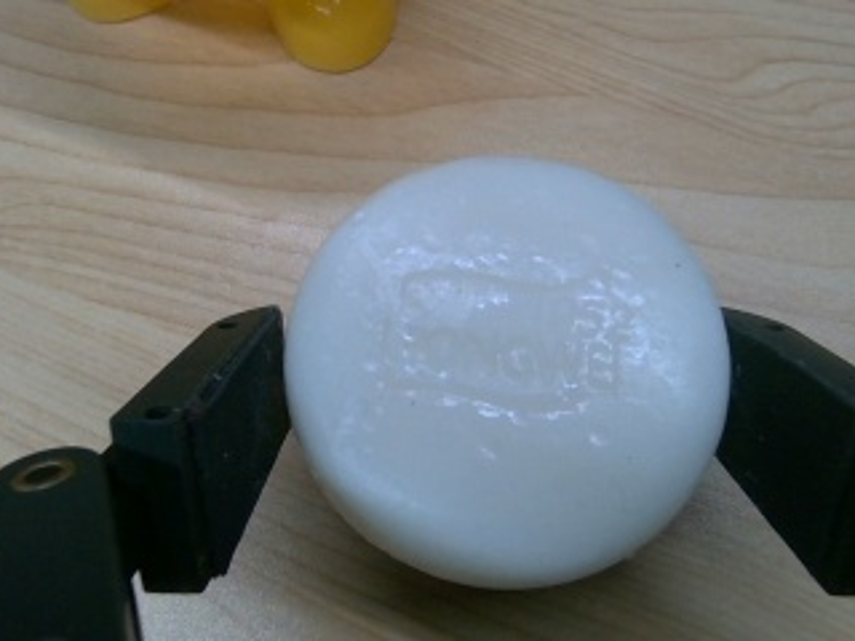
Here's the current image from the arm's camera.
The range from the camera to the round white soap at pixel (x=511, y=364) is 7.3 centimeters.
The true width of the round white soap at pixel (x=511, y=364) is 5.8 centimeters.
